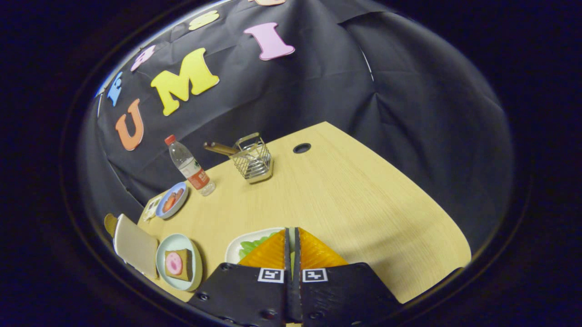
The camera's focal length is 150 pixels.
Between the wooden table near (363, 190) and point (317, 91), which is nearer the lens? Comparing how far point (317, 91) and the wooden table near (363, 190) are from the camera, the nearer is the wooden table near (363, 190).
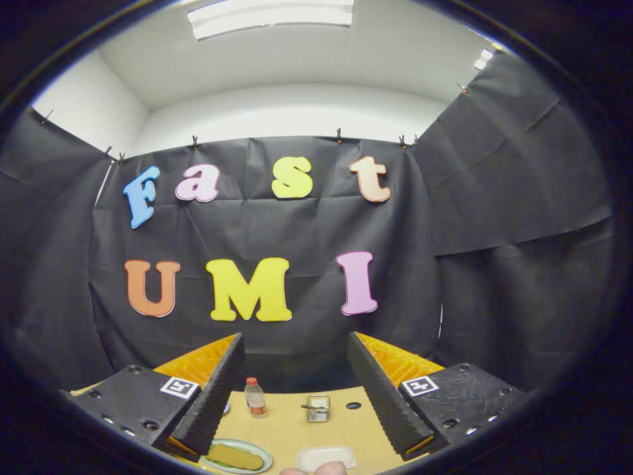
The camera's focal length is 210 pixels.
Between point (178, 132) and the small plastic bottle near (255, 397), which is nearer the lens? Comparing how far the small plastic bottle near (255, 397) and point (178, 132) are from the camera, the nearer is the small plastic bottle near (255, 397).
